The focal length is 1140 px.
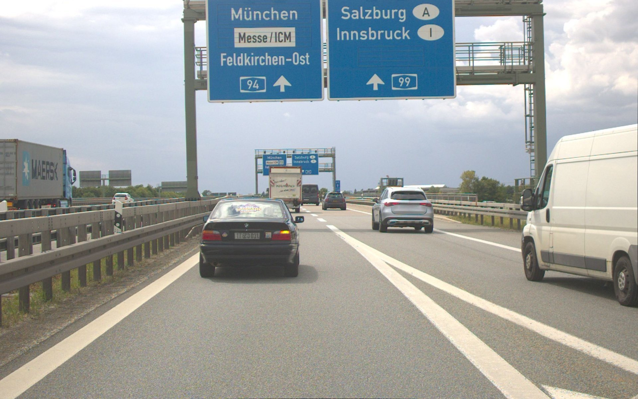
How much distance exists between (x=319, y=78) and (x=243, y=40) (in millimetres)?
3467

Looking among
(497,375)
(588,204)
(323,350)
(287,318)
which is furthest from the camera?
(588,204)

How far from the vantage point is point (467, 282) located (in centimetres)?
1851

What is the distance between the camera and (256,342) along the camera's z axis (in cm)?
1119

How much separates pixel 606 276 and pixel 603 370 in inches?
260

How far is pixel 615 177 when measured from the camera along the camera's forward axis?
15750 millimetres

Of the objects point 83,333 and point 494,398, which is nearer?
point 494,398

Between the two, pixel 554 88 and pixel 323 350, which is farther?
pixel 554 88

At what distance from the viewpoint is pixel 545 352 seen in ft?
34.8

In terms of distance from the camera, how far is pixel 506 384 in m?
8.87

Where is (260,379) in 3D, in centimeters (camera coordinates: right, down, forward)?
(-44, 144, 893)

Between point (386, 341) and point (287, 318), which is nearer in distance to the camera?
point (386, 341)

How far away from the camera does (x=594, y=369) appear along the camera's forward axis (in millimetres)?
9622

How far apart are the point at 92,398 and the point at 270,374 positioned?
1593mm

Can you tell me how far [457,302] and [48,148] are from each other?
153 ft

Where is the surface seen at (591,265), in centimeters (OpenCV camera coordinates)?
(398, 100, 1651)

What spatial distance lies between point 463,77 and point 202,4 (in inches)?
438

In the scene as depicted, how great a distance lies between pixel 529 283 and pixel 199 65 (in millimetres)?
30262

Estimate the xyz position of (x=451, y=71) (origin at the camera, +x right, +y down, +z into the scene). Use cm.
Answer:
(552, -508, 4685)

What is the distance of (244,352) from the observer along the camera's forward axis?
1054cm

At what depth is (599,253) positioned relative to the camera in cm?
1617

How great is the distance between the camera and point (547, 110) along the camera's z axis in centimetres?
4747

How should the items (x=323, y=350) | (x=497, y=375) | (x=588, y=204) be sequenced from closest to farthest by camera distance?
1. (x=497, y=375)
2. (x=323, y=350)
3. (x=588, y=204)
